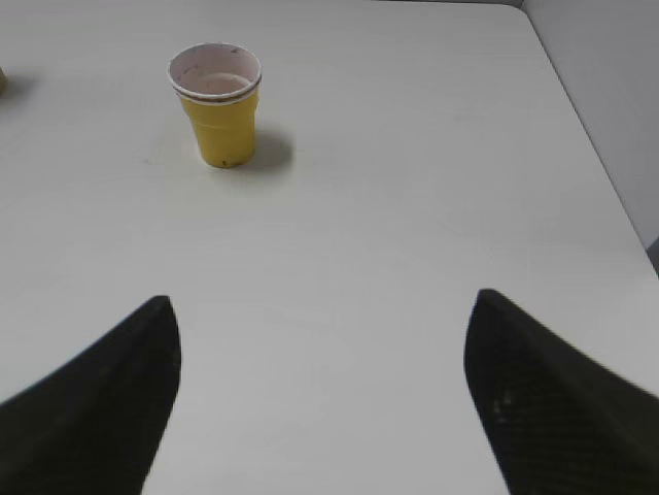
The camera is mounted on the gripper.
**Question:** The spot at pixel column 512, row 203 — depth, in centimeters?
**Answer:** About 43.0 cm.

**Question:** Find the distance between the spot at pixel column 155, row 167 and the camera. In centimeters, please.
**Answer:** About 43.8 cm.

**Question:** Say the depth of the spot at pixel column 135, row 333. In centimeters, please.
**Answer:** About 9.7 cm.

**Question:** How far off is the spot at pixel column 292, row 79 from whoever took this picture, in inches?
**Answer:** About 20.6 in.

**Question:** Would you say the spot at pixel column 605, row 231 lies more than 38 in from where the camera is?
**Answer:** Nope.

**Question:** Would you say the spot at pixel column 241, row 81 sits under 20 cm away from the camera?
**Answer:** Nope.

